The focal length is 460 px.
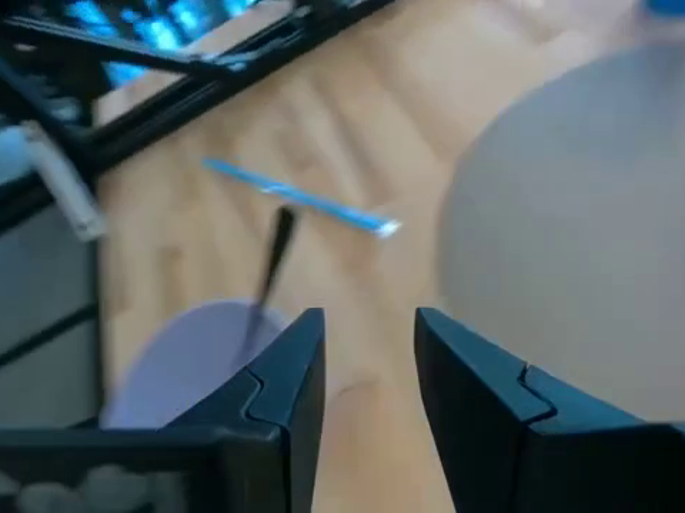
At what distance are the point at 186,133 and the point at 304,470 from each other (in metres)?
0.58

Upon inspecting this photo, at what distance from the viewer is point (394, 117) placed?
1.551ft

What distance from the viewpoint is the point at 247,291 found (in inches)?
16.72

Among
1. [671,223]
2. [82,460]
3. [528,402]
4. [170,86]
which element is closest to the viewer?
[82,460]

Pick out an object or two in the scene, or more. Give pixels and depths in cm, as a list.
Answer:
- bowl (189,374): 35.6 cm

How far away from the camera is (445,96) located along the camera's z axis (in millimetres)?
463

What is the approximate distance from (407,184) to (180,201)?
264 millimetres

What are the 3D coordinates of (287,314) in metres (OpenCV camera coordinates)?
(-0.047, 0.049, 0.397)

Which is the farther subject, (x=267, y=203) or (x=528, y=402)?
(x=267, y=203)

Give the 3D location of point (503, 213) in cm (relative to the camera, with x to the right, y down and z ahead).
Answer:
(12.9, -3.5, 37.4)

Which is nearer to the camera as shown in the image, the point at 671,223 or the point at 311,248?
the point at 671,223

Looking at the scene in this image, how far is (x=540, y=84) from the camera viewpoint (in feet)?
1.40

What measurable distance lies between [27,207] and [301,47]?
0.43 m

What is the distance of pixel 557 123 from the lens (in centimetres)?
39.9

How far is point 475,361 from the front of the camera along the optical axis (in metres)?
0.08

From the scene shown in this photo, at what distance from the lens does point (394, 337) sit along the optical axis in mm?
353

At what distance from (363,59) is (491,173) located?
9.34 inches

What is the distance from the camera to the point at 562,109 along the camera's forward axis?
404 millimetres
